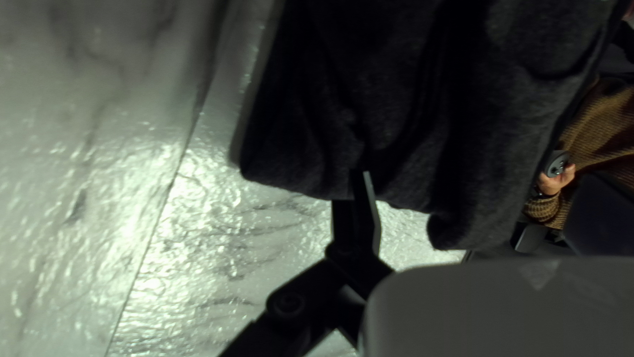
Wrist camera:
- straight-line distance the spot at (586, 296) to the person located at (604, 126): 126.0 cm
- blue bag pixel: not visible
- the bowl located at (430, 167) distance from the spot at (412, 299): not found
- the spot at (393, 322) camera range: 7.1 cm
